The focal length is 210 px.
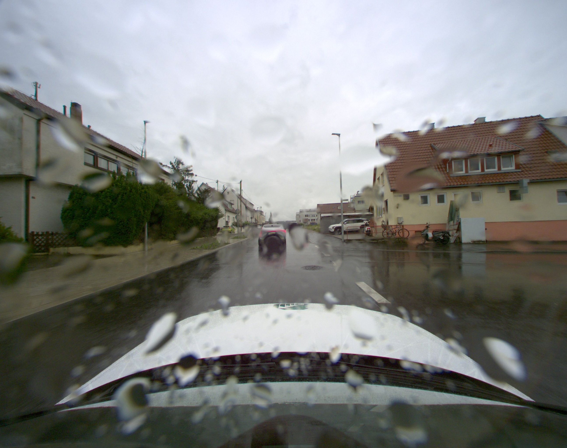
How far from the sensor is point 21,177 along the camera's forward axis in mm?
10001

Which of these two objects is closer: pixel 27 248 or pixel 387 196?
pixel 27 248

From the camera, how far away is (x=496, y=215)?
1427 cm

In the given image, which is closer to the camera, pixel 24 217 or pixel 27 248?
pixel 27 248

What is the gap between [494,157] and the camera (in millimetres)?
15078

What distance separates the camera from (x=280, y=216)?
14230 mm

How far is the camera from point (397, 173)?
16.4 metres

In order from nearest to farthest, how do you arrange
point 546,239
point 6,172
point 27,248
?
point 27,248 < point 6,172 < point 546,239

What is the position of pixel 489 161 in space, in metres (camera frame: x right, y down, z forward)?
(14.31, -4.30, 15.04)

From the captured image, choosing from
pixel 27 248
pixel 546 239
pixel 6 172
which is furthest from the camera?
pixel 546 239

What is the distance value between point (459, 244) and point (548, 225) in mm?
5728

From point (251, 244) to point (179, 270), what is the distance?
21.2ft

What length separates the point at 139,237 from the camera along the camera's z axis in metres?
12.6

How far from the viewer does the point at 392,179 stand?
16.2 m

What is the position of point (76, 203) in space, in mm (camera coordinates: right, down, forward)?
(-10461, -940, 10499)

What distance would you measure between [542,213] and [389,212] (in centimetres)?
888

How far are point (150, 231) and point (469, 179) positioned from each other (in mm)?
21706

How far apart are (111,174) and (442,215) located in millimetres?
21396

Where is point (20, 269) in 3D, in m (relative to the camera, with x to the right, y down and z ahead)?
(-9.00, 1.55, 7.15)

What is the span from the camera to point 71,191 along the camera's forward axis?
1225 centimetres

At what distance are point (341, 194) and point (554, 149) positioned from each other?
14.8 m

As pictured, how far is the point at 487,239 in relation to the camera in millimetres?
14241

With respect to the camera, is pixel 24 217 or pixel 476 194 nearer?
pixel 24 217
